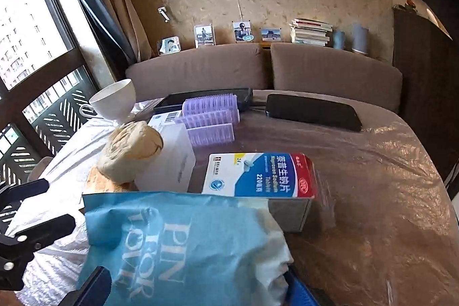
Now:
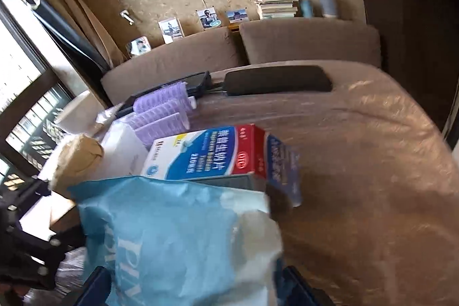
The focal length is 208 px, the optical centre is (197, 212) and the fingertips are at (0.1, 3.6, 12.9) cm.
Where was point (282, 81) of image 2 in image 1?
[319, 114]
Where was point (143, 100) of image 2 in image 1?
[193, 102]
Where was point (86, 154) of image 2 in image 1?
[150, 142]
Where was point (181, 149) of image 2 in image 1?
[244, 168]
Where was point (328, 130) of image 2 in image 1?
[354, 167]
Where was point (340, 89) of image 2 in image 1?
[368, 132]
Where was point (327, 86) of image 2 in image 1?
[357, 126]
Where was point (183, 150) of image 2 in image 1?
[246, 169]
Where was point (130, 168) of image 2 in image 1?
[181, 167]
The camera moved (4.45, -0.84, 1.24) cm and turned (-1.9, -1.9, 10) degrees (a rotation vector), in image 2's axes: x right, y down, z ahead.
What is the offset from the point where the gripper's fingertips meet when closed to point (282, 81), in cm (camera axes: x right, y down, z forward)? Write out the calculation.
In image 1: (319, 114)
Lens distortion: too large to triangulate
Estimated depth ≈ 20.8 cm
Right of the camera ≈ 10.8 cm
Down from the camera ≈ -16.5 cm
From the fingertips = (right, down, depth) − fingertips = (10.8, -16.5, 20.8) − (0.1, 3.6, 12.9) = (10.7, -20.1, 7.9) cm
Would the fingertips close on that exact spot? no
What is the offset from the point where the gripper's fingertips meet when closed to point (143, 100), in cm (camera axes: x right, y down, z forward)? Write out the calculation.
In image 1: (193, 102)
Lens distortion: too large to triangulate
Estimated depth ≈ 22.7 cm
Right of the camera ≈ -6.7 cm
Down from the camera ≈ -14.1 cm
From the fingertips = (right, down, depth) − fingertips = (-6.7, -14.1, 22.7) − (0.1, 3.6, 12.9) = (-6.8, -17.7, 9.8) cm
Would the fingertips close on that exact spot? no
